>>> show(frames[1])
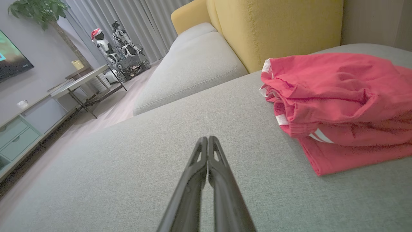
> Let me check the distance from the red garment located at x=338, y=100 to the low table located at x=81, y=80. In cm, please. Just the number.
241
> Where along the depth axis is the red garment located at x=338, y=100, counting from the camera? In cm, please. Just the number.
16
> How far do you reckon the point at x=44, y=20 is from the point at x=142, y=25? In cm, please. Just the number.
161
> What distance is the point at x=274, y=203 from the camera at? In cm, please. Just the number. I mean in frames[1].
18
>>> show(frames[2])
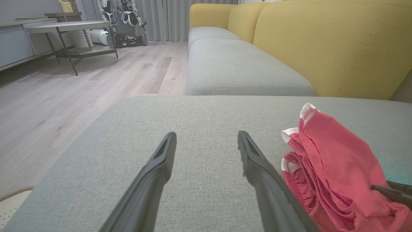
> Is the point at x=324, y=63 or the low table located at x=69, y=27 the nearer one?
point at x=324, y=63
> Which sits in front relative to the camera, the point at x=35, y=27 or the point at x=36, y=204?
point at x=36, y=204
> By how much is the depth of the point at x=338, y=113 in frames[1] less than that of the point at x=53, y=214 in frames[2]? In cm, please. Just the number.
5
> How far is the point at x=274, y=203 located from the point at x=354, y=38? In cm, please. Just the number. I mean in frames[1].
62
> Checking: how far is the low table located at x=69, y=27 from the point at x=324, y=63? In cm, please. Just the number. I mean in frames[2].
206
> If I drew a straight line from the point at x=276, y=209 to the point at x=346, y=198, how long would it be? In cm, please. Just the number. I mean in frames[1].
7
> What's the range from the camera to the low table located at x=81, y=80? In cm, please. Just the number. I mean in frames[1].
185
